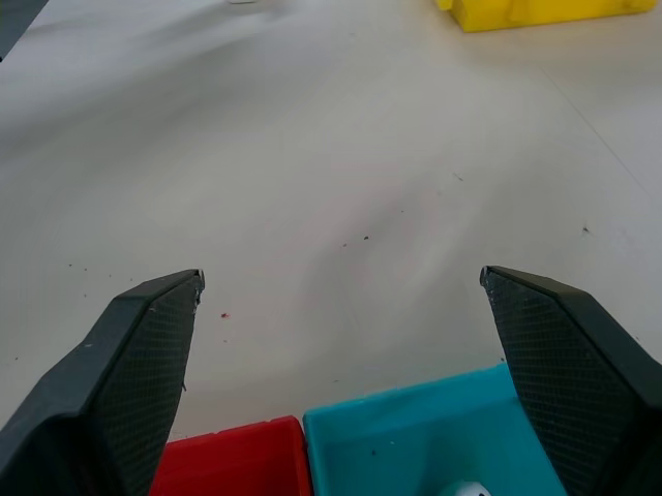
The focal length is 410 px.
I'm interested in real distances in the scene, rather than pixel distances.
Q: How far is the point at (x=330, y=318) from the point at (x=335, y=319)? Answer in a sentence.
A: The actual distance between the point at (x=330, y=318) and the point at (x=335, y=319) is close to 0.002 m.
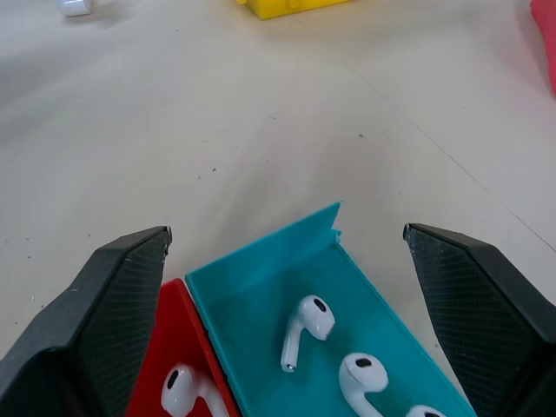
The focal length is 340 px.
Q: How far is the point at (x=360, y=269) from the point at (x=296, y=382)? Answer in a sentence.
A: The actual distance between the point at (x=360, y=269) and the point at (x=296, y=382) is close to 0.067 m.
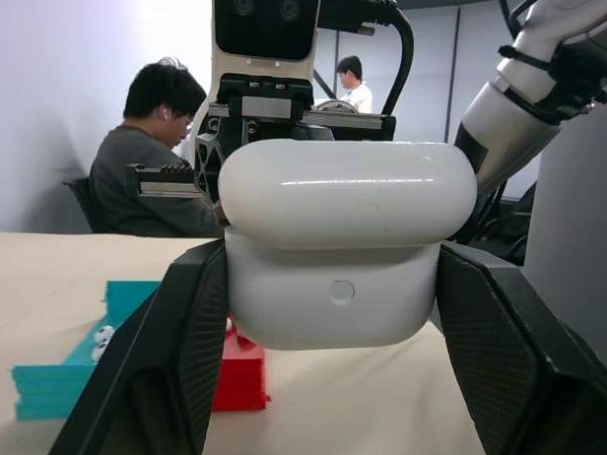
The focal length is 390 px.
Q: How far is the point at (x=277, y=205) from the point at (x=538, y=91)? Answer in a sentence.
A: The actual distance between the point at (x=277, y=205) and the point at (x=538, y=91) is close to 0.286 m.
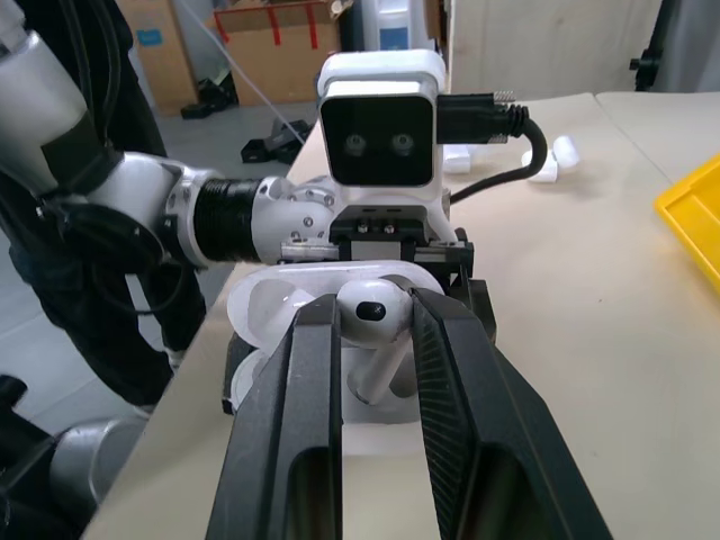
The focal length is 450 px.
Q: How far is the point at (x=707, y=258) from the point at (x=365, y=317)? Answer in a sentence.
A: The actual distance between the point at (x=707, y=258) and the point at (x=365, y=317) is close to 0.302 m.
